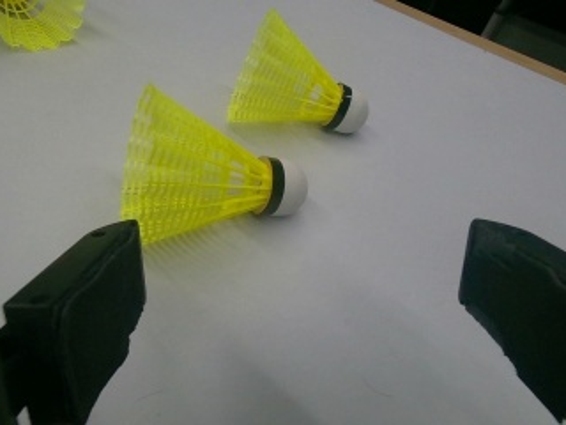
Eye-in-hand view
camera range to the spot at 464,379 = 15.1 centimetres.
distance camera to the spot at 267,402 = 13.1 centimetres.
the spot at 503,154 z distance from camera = 26.4 centimetres.
front-most of the spot at 177,229, the spot at 489,259 = The spot at 489,259.
depth at the spot at 443,321 = 16.7 centimetres.
true distance the spot at 489,259 to the spot at 464,379 = 8.9 centimetres.
the spot at 213,117 distance from viewpoint = 23.1 centimetres.
straight-line distance the spot at 213,117 to the spot at 503,154 = 19.5 centimetres.
